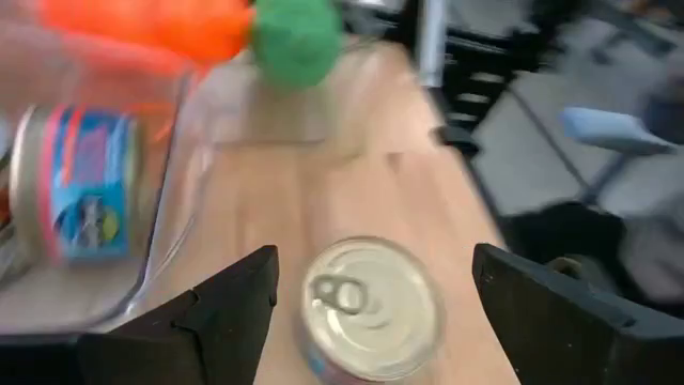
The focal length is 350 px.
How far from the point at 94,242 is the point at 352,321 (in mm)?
148

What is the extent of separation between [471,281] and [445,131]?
0.20 metres

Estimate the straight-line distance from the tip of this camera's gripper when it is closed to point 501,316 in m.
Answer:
0.04

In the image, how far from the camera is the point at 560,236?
572 millimetres

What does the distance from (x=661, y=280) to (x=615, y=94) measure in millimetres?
2703

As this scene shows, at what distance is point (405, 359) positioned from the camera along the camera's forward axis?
0.18 metres

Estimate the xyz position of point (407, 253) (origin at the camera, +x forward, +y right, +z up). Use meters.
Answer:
(0.228, 0.041, -0.038)

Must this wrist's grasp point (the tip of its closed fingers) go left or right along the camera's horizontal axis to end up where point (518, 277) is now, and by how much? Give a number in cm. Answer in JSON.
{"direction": "right", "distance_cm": 3.2}

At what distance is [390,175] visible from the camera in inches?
13.44

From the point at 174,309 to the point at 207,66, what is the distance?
0.720ft

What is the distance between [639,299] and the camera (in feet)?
1.74

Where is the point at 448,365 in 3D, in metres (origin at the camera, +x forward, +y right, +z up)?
(0.232, 0.070, -0.114)

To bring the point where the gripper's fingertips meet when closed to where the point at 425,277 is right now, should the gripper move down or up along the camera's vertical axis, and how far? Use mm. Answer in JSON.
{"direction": "down", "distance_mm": 33}

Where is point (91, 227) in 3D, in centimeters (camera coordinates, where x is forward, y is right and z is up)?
(18.2, -13.5, -1.7)

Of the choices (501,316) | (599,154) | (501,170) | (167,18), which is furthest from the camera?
(599,154)

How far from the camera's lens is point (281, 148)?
0.33 metres

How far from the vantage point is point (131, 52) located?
228 mm

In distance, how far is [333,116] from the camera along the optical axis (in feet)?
1.25

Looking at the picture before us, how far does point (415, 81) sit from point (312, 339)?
1.314 feet

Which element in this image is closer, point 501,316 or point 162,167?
point 501,316

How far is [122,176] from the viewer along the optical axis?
0.19 metres

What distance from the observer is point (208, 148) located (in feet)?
0.98

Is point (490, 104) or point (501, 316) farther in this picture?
point (490, 104)

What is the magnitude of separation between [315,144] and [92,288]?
0.692 ft

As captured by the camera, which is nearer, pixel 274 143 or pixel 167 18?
pixel 167 18

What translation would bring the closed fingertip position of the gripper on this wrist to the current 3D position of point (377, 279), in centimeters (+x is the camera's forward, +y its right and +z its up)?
(10.3, 1.0, -3.2)

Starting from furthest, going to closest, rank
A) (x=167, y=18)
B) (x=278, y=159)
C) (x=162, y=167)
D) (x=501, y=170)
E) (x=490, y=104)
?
1. (x=501, y=170)
2. (x=490, y=104)
3. (x=278, y=159)
4. (x=162, y=167)
5. (x=167, y=18)
